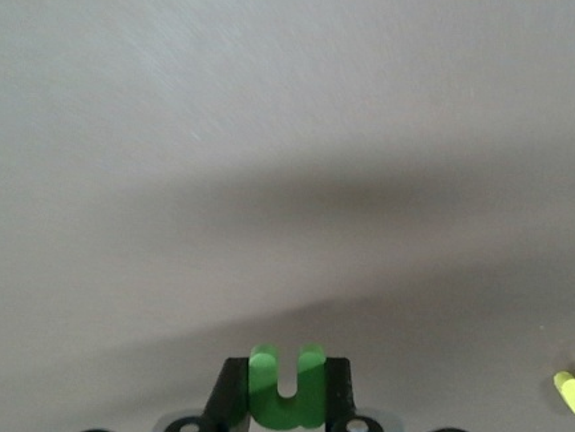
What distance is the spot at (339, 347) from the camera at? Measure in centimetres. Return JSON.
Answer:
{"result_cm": 22.9}
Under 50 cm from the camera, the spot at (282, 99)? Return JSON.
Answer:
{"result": true}
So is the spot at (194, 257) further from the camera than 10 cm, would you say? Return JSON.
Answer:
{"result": true}
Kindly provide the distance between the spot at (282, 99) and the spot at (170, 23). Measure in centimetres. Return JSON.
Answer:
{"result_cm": 5.3}
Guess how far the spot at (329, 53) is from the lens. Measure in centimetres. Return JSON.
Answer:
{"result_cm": 20.3}
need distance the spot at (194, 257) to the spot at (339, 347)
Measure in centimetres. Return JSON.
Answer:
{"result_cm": 7.5}
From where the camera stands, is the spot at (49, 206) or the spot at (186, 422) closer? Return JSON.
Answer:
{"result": "spot at (186, 422)"}
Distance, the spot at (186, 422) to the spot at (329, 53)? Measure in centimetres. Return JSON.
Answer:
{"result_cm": 14.4}
